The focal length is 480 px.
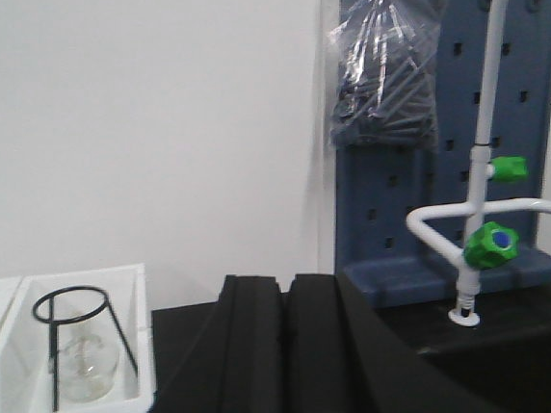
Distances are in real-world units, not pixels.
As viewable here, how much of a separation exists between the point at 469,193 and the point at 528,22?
31.6 cm

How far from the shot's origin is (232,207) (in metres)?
0.766

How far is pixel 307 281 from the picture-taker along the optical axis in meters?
0.112

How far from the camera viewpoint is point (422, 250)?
819mm

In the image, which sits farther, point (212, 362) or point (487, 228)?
point (487, 228)

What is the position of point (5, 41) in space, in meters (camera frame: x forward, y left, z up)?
(0.623, 0.351, 0.215)

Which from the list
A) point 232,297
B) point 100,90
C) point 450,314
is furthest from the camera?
point 450,314

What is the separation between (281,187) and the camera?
774 millimetres

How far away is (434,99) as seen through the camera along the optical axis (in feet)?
2.243

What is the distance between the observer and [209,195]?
0.751 meters

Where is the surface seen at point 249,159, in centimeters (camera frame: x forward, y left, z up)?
(74.6, 4.1, 7.4)

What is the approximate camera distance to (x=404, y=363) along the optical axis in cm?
8.0

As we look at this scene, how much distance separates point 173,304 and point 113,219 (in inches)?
6.99

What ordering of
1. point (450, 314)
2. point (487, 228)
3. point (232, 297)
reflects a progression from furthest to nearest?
point (450, 314) → point (487, 228) → point (232, 297)

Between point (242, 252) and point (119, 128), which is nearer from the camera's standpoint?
point (119, 128)

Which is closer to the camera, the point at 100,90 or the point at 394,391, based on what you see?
the point at 394,391

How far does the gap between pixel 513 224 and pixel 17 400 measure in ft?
2.627

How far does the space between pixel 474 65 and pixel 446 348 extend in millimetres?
433

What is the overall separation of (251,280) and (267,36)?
0.641 m

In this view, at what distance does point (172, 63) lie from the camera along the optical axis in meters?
0.676

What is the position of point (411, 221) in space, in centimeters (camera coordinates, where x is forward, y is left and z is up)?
(63.2, -18.1, -2.0)

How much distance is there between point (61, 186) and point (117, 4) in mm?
267

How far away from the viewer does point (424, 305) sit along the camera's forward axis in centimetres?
77.6
